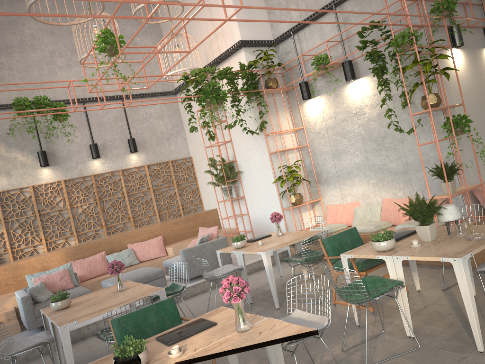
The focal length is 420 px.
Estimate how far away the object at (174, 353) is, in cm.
290.4
